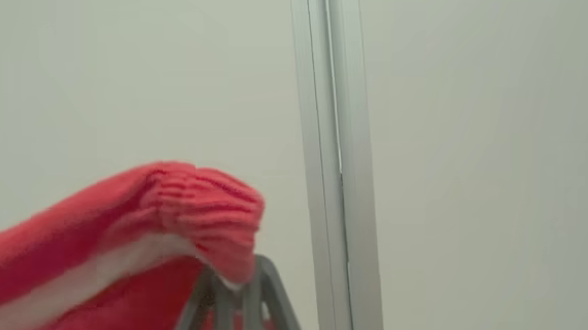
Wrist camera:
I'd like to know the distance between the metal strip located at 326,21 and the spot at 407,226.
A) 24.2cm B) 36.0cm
A
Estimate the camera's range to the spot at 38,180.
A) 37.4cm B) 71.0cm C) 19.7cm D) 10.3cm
B
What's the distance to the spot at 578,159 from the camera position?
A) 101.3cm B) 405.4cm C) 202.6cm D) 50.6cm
D
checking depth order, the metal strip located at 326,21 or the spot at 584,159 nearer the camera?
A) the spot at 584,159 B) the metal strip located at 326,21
A
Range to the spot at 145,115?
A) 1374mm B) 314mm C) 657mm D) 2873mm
C
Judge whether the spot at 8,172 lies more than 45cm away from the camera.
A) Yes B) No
A
